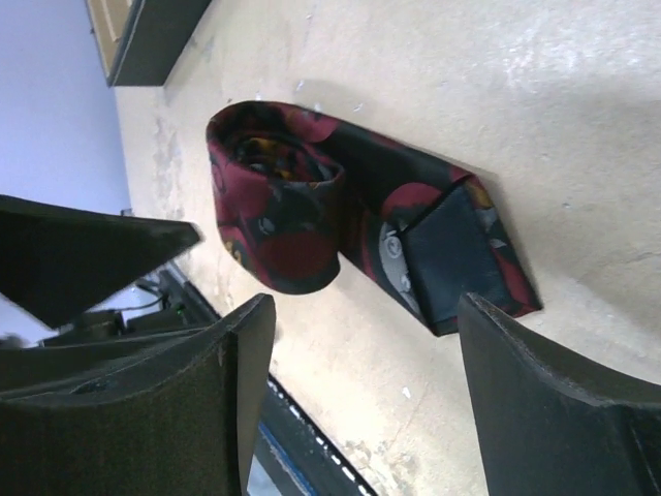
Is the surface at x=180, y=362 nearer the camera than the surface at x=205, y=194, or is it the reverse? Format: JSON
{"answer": "surface at x=180, y=362"}
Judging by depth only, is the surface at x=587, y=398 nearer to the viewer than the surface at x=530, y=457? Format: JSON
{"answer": true}
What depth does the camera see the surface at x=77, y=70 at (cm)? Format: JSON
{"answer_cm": 60.9}
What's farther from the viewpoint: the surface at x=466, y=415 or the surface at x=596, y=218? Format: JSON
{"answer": "surface at x=466, y=415"}
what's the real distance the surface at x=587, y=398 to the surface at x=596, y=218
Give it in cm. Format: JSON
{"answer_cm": 9.9}
